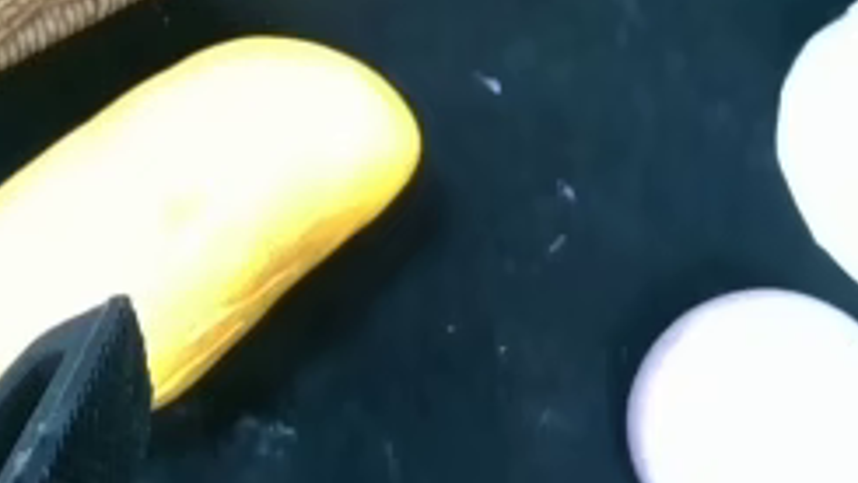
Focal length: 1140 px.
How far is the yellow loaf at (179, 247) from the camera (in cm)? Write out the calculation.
Physical size ≈ 5.5 cm
Edge pixels: (75, 132), (249, 324)
Size in pixels = √((249 - 75)² + (324 - 132)²) = 259 px
Depth = focal length × physical size / size in pixels = 1140 × 5.5 / 259 = 24.2 cm
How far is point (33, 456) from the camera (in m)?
0.096
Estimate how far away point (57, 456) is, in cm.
9.9
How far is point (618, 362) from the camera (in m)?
0.304
